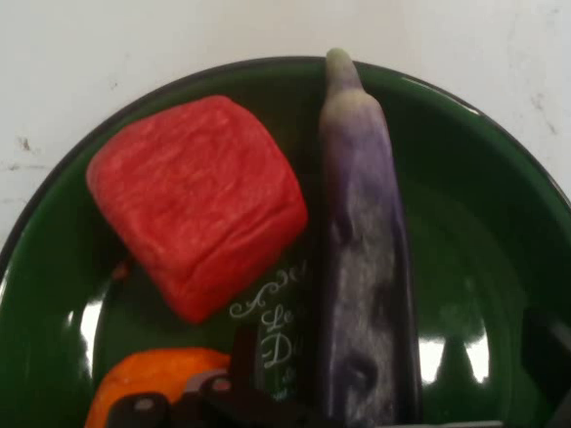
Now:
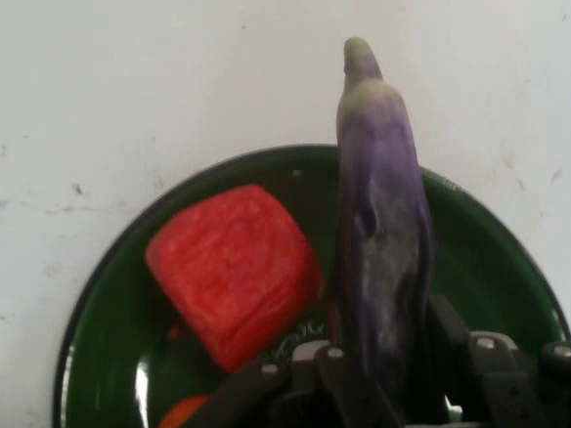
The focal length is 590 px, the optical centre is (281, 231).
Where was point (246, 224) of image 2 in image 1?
[211, 137]
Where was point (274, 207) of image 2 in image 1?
[245, 118]
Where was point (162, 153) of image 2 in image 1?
[120, 72]
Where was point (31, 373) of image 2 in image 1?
out of view
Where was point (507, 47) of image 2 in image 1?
out of view
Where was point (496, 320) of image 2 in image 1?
[514, 266]
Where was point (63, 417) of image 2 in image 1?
out of view
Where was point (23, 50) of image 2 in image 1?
out of view
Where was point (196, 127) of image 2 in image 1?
[161, 42]
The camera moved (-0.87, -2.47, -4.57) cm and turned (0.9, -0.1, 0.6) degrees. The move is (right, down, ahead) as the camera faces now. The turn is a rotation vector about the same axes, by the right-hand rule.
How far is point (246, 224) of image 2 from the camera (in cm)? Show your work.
Match in image 1: (211, 137)
Lens distortion: small
Corrected for the turn = (211, 137) rotated by (-0.9, 0.1, -0.6) degrees = (211, 147)
Shift in y = 147 − 224 = -77 px
Pixels from centre = 147 − 231 = -84 px
Depth = (focal length × move down − pixels from centre × move ahead) / shift = (590 × (-2.47) − (-84) × (-4.57)) / (-77) = (-1457.3 − 383.88) / (-77) = -1841.18 / (-77) = 23.9 cm
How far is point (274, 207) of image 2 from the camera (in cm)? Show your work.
Match in image 1: (245, 118)
Lens distortion: small
Corrected for the turn = (245, 118) rotated by (-0.9, 0.1, -0.6) degrees = (245, 128)
Shift in y = 128 − 207 = -79 px
Pixels from centre = 128 − 231 = -103 px
Depth = (focal length × move down − pixels from centre × move ahead) / shift = (590 × (-2.47) − (-103) × (-4.57)) / (-79) = (-1457.3 − 470.71) / (-79) = -1928.01 / (-79) = 24.4 cm
